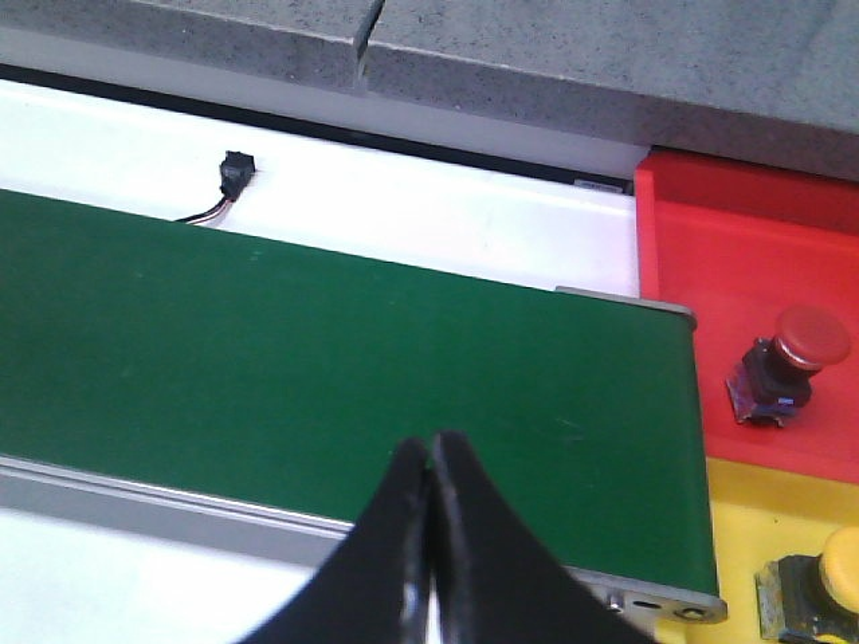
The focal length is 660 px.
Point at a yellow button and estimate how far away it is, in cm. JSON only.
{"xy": [839, 562], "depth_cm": 28.1}
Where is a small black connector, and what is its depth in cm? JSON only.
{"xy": [236, 168], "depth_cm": 49.1}
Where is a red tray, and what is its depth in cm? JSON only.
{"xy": [741, 242], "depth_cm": 50.3}
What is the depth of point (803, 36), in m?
0.514
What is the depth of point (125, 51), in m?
0.508
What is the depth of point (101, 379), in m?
0.312
